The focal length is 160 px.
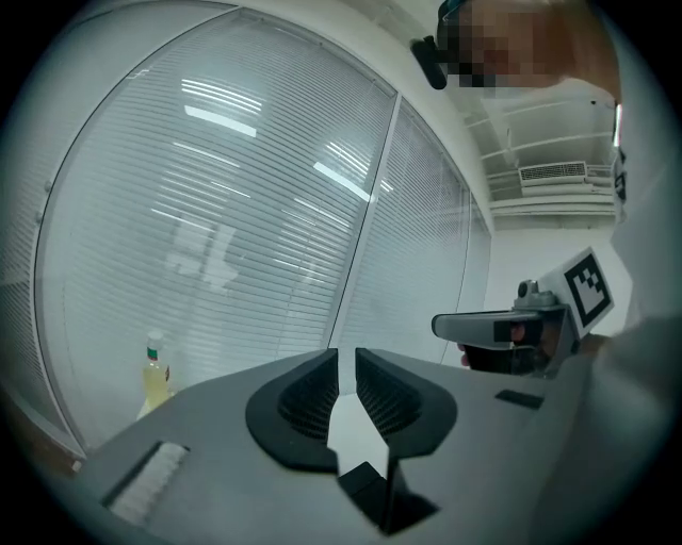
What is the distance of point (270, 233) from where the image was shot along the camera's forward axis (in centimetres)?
42.2

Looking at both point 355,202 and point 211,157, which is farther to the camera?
point 355,202

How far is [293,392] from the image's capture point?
0.197ft

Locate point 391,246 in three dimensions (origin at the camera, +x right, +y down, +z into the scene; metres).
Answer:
(0.209, -0.108, 0.660)

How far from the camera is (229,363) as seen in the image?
377 mm

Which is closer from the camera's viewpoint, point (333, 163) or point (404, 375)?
point (404, 375)

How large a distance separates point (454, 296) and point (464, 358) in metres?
1.137

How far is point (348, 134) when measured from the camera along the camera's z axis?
1.675 ft

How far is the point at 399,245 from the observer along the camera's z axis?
2.248ft

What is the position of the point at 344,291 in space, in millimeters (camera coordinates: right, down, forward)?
(8, 63, 524)

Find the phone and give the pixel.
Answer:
[366,482]

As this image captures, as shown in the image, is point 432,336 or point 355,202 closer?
point 355,202

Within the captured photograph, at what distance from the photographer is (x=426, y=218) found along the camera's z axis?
79.9cm

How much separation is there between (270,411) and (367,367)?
5.7 cm

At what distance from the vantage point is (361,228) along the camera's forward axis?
55.4cm

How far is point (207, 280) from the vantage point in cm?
34.3

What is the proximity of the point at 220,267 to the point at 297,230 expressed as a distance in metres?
0.240

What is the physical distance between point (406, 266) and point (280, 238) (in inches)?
21.98
